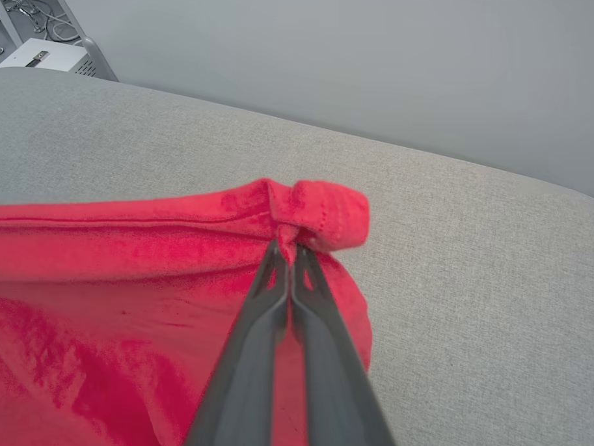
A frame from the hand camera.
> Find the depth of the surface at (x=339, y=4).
Estimated at 45.6 cm.
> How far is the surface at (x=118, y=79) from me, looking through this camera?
84.8 cm from the camera.
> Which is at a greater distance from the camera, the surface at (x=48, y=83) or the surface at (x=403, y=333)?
The surface at (x=48, y=83).
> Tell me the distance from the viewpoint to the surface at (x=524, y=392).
The depth is 28.2 cm.
